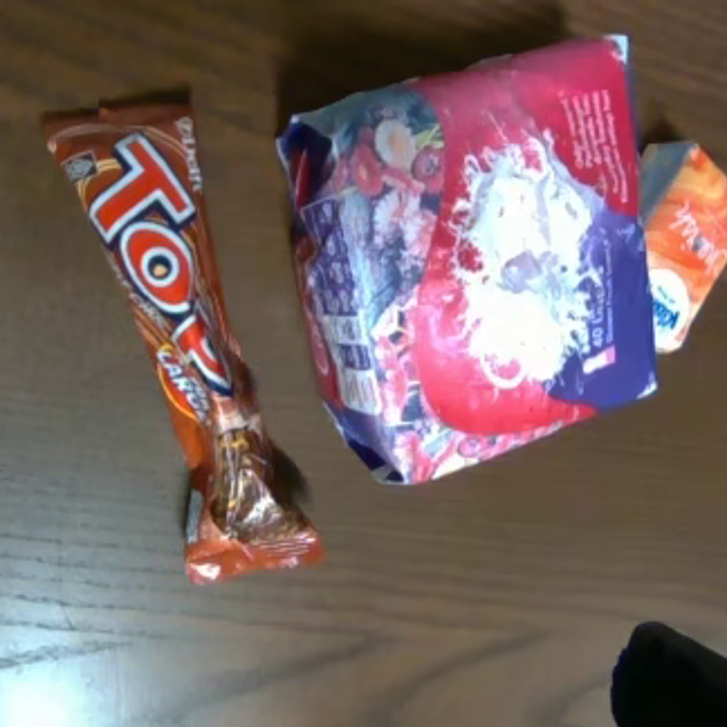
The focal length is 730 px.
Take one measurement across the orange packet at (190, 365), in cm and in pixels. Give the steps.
Physical size ≈ 16.9 cm
Edge pixels: (114, 110), (250, 568)
Size in the image = sqrt((250 - 114)^2 + (568 - 110)^2) = 478 px
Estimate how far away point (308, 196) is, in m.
0.239
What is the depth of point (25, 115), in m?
0.243
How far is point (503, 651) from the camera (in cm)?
34.9
